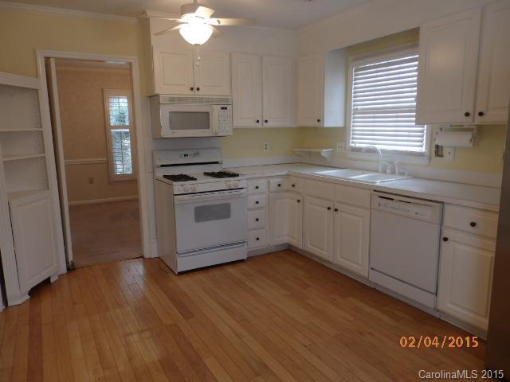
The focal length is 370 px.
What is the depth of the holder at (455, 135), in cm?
284.1
